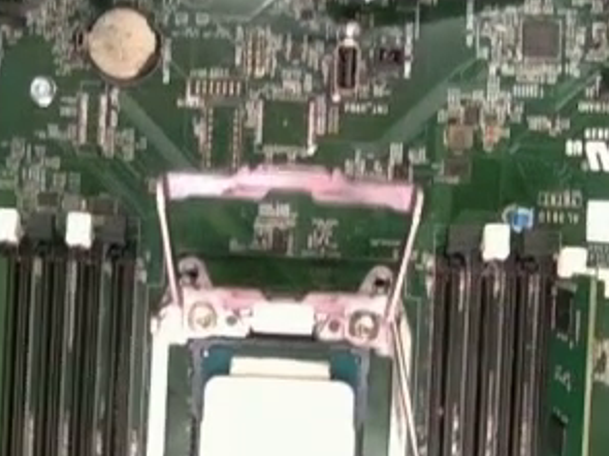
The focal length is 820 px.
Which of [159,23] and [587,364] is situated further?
[159,23]

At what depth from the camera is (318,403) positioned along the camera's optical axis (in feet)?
0.766

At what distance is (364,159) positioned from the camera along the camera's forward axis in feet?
0.791

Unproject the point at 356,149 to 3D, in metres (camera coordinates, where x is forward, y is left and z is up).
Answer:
(0.241, -0.015, 0.023)

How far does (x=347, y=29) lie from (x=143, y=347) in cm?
10.9

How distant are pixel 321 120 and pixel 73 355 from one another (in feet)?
0.326

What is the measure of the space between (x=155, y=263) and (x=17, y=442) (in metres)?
0.066

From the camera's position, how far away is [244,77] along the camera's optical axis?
0.240m

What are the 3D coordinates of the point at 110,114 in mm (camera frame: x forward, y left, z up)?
(239, 57, 33)

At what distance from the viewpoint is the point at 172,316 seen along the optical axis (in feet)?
0.779

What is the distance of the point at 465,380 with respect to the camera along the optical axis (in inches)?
9.46

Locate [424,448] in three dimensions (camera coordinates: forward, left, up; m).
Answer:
(0.242, -0.035, -0.064)

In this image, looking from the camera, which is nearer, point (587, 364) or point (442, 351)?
point (587, 364)

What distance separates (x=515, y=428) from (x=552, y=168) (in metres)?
0.076

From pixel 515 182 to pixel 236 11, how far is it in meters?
0.096

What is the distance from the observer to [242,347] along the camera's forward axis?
23.6 cm

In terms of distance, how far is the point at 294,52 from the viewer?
240mm

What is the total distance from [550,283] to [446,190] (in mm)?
39

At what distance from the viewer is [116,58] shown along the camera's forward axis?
23.3 centimetres

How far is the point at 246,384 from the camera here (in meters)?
0.233
